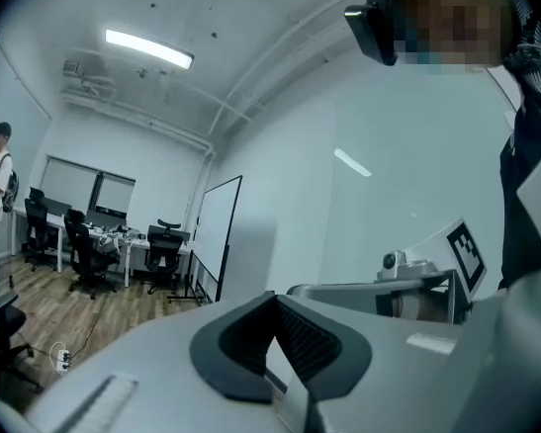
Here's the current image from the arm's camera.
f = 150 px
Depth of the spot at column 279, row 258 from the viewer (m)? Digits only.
1.33
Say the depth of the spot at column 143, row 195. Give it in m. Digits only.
2.61
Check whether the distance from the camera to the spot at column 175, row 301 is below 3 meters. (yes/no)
yes
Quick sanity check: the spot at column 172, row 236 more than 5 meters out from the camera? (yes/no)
no
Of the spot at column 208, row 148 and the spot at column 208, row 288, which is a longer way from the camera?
spot at column 208, row 148
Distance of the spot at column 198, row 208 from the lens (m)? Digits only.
3.26
